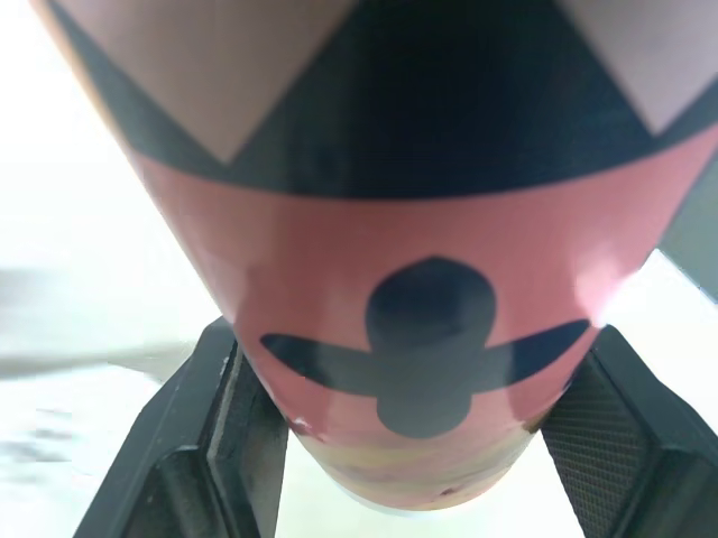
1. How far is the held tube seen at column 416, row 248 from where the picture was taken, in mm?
around 41 millimeters
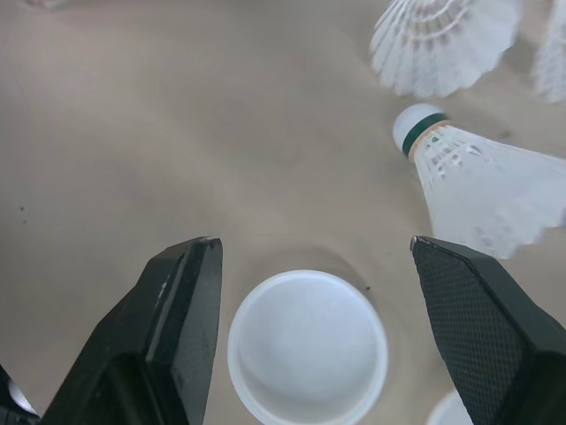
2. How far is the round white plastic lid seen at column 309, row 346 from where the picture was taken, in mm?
around 157 millimeters
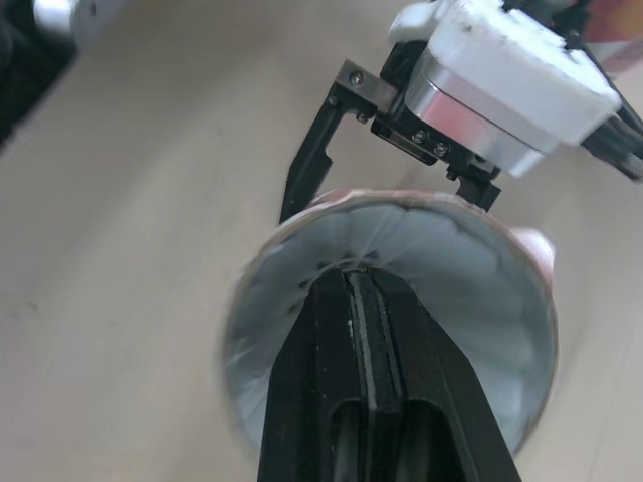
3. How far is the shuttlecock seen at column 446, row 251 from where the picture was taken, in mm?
around 90 millimeters
